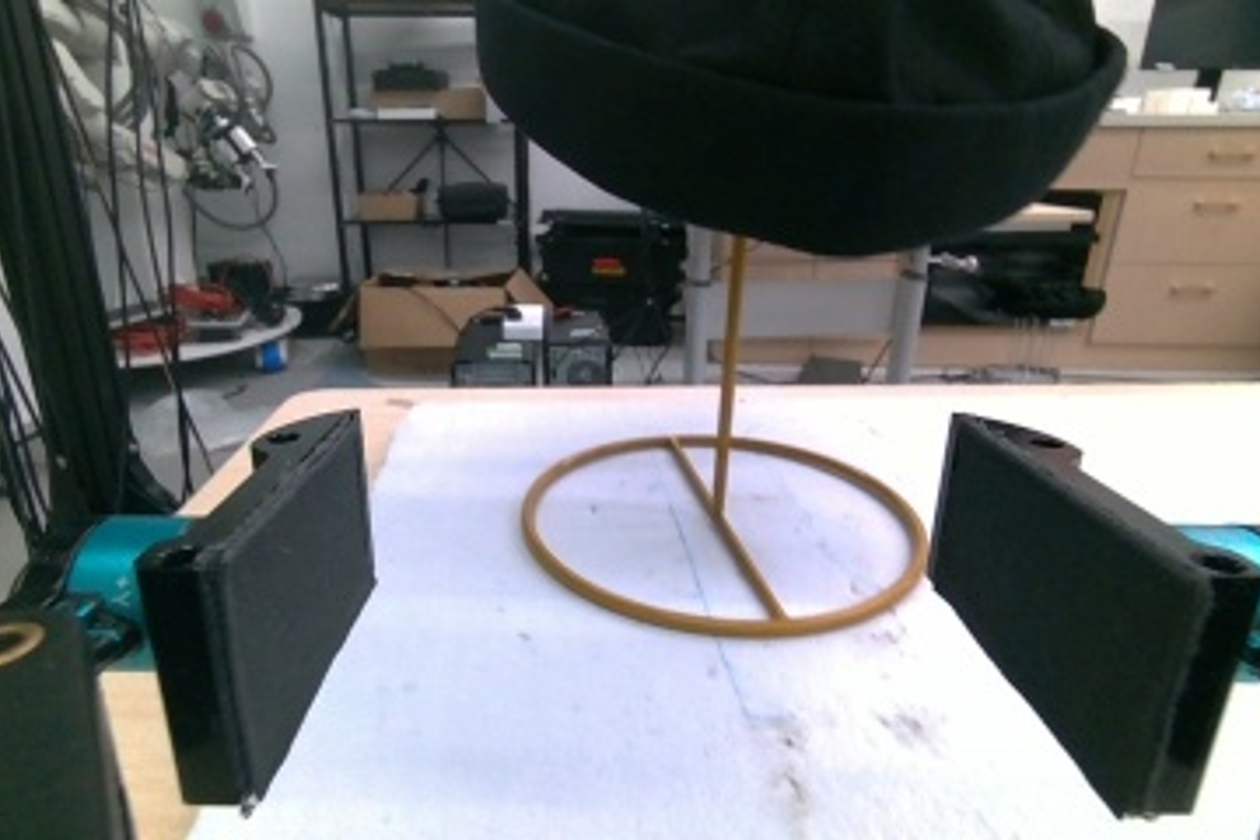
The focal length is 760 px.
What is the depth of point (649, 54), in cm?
17.3
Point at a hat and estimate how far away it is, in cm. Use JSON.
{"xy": [796, 106], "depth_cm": 16.1}
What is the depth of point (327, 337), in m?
3.018
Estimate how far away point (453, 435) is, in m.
0.407
